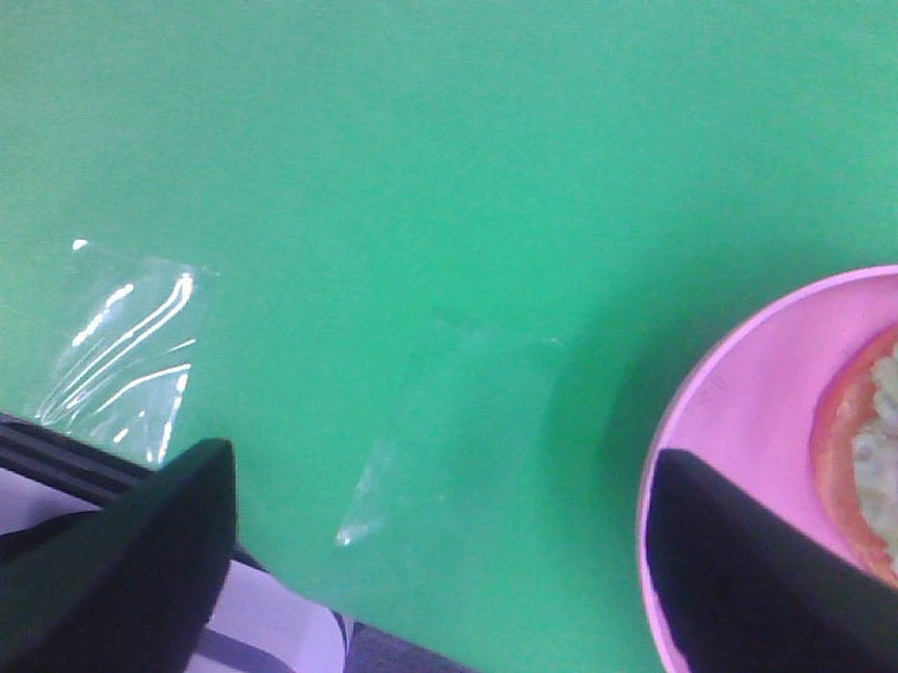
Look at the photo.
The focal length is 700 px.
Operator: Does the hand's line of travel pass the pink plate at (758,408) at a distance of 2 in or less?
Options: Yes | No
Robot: No
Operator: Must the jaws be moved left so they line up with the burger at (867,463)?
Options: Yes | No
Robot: No
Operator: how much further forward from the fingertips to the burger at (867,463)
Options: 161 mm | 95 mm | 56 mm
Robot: 95 mm
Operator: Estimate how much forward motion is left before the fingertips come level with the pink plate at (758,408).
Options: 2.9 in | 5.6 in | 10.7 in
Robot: 5.6 in
